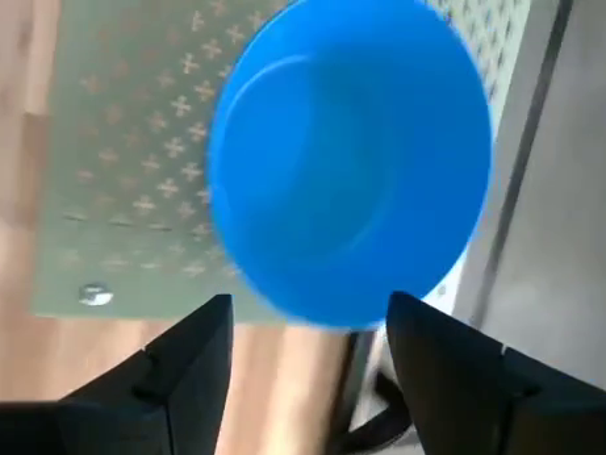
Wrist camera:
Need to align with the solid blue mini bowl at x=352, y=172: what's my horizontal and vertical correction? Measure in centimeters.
2.6 cm right, 1.4 cm up.

